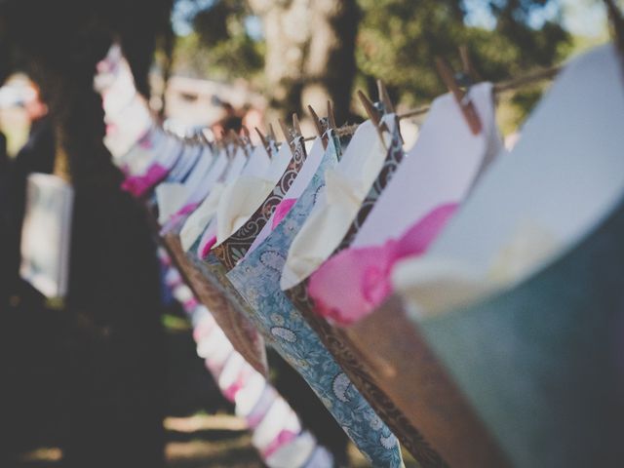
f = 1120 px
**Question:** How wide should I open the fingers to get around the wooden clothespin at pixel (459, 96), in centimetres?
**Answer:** Just about 1.0 cm.

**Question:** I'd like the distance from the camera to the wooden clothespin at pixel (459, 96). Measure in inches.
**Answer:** 36.2 in, roughly.

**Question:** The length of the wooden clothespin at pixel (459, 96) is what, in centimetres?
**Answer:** around 7.0 cm

